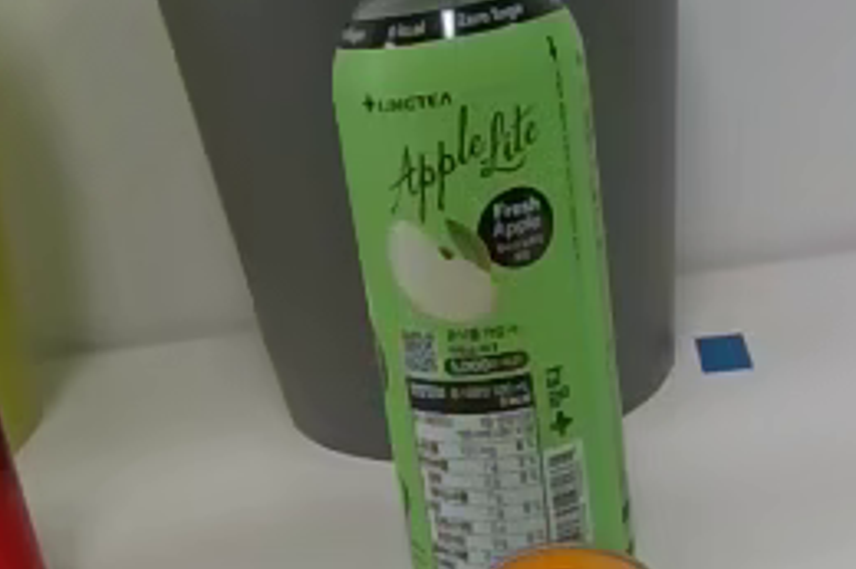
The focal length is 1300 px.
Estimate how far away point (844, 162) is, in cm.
57.7
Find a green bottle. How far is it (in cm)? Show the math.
Location: (462, 106)
Edge pixels: (355, 235), (596, 197)
Apparent size = √((596 - 355)² + (235 - 197)²) = 244 px
Physical size ≈ 6.0 cm
Distance = focal length × physical size / apparent size = 1300 × 6.0 / 244 = 32.0 cm
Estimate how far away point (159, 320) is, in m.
0.65
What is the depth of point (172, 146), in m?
0.61
